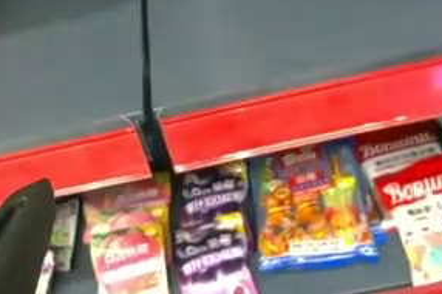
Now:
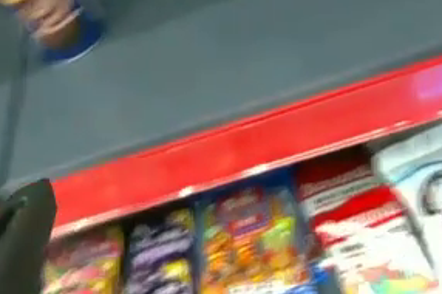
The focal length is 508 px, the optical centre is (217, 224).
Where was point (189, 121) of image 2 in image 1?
[363, 58]
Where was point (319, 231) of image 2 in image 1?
[384, 192]
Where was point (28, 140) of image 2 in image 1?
[170, 64]
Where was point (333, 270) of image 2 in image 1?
[396, 231]
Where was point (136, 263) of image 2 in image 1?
[188, 212]
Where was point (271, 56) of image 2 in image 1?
out of view
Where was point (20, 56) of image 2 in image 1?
out of view
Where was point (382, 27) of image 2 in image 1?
out of view
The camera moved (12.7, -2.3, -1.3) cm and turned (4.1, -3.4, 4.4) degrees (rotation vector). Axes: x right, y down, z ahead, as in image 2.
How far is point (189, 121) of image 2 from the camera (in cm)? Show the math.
Same point in image 1: (363, 58)
Lens distortion: small
Without the rotation = (363, 58) rotated by (-4.1, 3.4, -4.4) degrees = (381, 83)
Shift in x = 381 - 189 = 192 px
Pixels from centre = 381 - 217 = 164 px
Depth = (focal length · move right - pixels from centre · move ahead) / shift = (508 · 12.7 - 164 · (-1.3)) / 192 = (6451.6 - (-213.2)) / 192 = 6664.8 / 192 = 34.7 cm
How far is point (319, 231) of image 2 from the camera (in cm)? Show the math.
Same point in image 1: (384, 192)
Lens distortion: small
Without the rotation = (384, 192) rotated by (-4.1, 3.4, -4.4) degrees = (416, 214)
Shift in x = 416 - 319 = 97 px
Pixels from centre = 416 - 217 = 199 px
Depth = (focal length · move right - pixels from centre · move ahead) / shift = (508 · 12.7 - 199 · (-1.3)) / 97 = (6451.6 - (-258.7)) / 97 = 6710.3 / 97 = 69.2 cm
